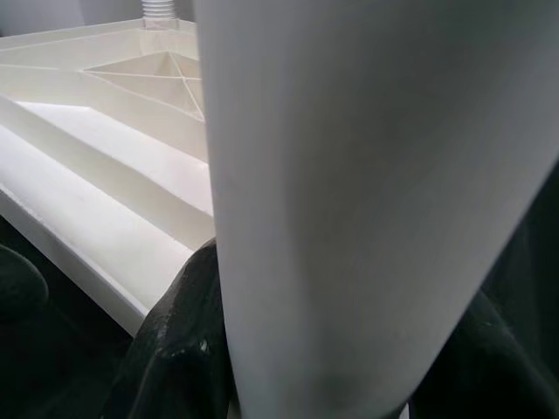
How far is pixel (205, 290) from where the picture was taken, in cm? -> 6 cm
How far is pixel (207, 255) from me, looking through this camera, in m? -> 0.07 m
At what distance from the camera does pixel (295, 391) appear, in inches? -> 2 in
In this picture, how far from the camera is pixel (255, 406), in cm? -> 6 cm
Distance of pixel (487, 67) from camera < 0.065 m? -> yes
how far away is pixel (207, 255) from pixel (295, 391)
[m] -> 0.03 m
